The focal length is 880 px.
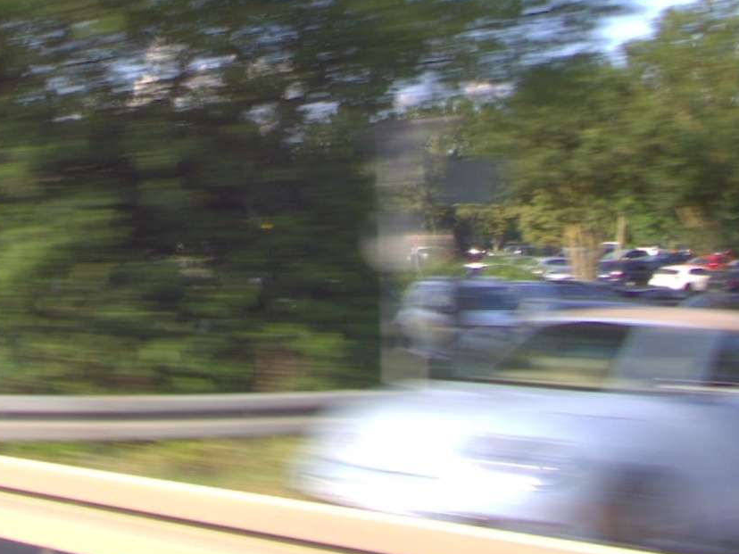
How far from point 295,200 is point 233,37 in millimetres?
2262

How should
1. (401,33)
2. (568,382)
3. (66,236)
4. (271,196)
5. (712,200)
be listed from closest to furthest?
1. (568,382)
2. (66,236)
3. (401,33)
4. (271,196)
5. (712,200)

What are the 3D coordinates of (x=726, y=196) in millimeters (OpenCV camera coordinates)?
(11245, -2564, 31669)

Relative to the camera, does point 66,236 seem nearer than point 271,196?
Yes

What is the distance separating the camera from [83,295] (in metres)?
7.34

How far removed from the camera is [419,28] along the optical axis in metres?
7.81

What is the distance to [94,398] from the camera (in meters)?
7.51

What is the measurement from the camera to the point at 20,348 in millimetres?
7632

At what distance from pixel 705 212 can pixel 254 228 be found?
959 inches

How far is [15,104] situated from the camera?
6.97m

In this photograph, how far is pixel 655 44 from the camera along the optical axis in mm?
29507

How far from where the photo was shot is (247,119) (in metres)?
9.56

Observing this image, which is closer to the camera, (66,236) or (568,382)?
(568,382)

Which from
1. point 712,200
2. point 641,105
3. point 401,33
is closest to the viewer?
point 401,33

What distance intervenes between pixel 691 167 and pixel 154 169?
24.5 m

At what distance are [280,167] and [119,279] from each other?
2230mm

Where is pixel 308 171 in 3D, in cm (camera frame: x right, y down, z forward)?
(-66, -106, 929)

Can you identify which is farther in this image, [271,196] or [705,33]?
[705,33]

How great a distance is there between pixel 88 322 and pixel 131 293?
20.2 inches

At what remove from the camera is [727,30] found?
28.2 m

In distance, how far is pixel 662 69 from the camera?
28820 mm

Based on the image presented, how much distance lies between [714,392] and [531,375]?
1.01m

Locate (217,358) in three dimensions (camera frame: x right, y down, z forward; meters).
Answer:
(-1.52, 0.79, 8.68)
